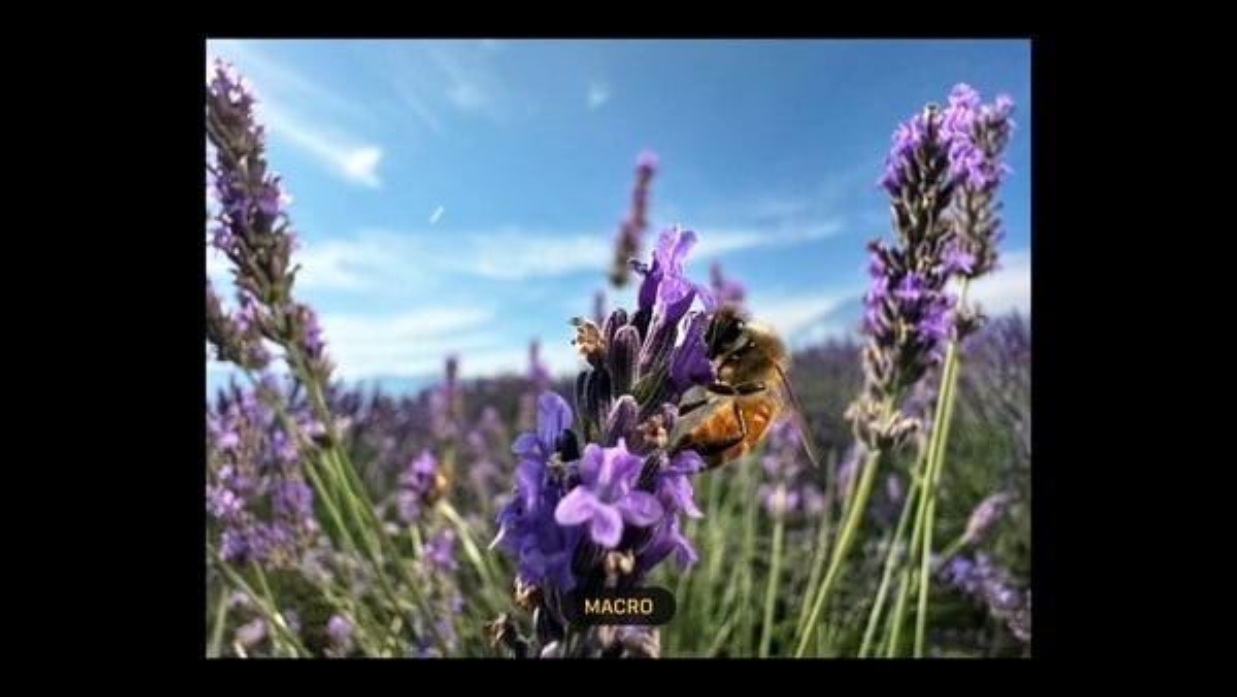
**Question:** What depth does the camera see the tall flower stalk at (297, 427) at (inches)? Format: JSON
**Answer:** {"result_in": 12.0}

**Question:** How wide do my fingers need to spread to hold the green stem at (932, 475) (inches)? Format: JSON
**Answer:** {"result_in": 0.1}

